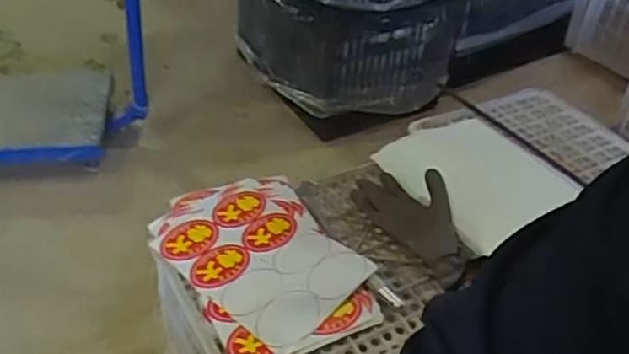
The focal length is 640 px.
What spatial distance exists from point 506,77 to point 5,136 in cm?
120.4

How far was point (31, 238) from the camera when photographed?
1.152 metres

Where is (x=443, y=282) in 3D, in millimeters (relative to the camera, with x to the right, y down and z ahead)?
(166, 136, 824)

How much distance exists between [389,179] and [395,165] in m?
0.024

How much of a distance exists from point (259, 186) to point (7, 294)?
49.6 cm

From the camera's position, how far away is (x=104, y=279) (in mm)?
1143

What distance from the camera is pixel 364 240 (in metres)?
0.881

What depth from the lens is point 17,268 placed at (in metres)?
1.105

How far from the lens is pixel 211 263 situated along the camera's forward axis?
829 millimetres

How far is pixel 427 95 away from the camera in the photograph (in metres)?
1.483

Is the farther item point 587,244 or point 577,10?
point 577,10

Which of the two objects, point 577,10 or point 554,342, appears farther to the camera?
point 577,10

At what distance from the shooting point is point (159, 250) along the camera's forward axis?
84.1 cm

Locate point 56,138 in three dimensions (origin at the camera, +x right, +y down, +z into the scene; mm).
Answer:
(-571, -85, 1416)

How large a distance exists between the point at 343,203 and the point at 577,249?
1.963 feet

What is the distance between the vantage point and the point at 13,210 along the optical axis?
132.0 cm

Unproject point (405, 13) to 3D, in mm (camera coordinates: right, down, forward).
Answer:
(190, -342, 1343)

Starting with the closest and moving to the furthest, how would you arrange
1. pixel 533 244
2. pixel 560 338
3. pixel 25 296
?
pixel 560 338, pixel 533 244, pixel 25 296

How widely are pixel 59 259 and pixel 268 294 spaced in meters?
0.541

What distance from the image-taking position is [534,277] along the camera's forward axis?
0.361 metres

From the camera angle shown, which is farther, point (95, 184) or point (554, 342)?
point (95, 184)

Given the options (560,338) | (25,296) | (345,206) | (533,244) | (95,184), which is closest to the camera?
(560,338)

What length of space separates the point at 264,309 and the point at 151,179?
2.350 ft
